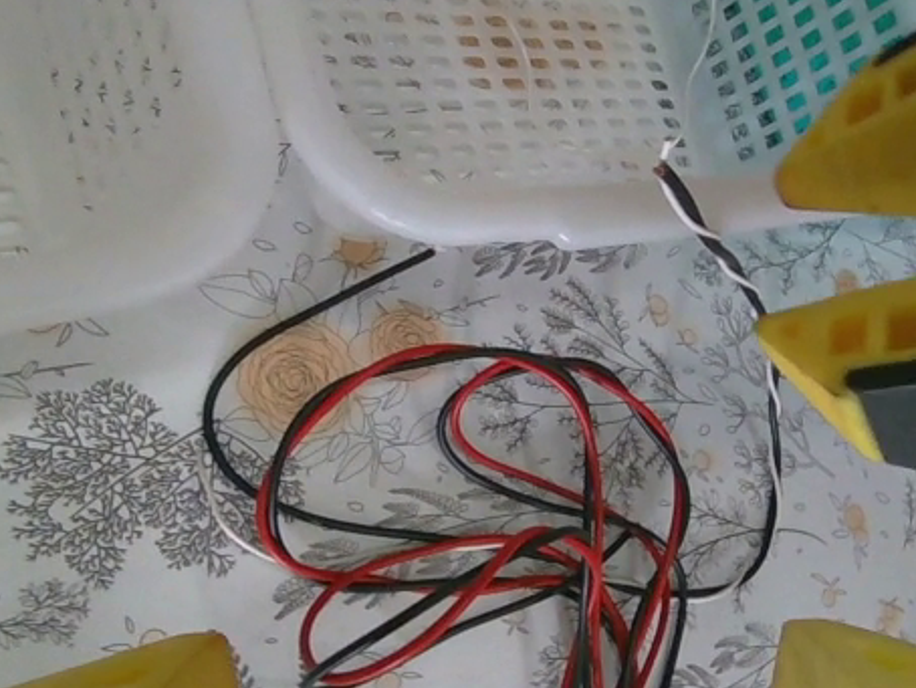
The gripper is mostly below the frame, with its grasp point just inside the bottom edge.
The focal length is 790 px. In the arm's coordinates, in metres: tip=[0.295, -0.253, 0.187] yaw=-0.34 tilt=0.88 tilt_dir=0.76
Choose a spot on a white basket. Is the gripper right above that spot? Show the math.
White basket: at (426, 196)
Spot straight below the gripper: (239, 643)
Offset right in the image ≈ 0.013 m
Offset up in the image ≈ 0.097 m
Image right, in the arm's axes = (cos(yaw), sin(yaw)) = (cos(-0.34), sin(-0.34)) = (0.943, -0.333)
Image up, in the arm's axes = (-sin(yaw), cos(yaw)) = (0.333, 0.943)
Move = offset right * image right + offset up * image up = 0.013 * (0.943, -0.333) + 0.097 * (0.333, 0.943) = (0.045, 0.087) m
New position = tip + move = (0.295, -0.253) + (0.045, 0.087) = (0.340, -0.166) m
Length of the move = sqrt(0.045^2 + 0.087^2) = 0.098 m
Lined up (within 0.02 m)? 0.098 >= 0.02, so no
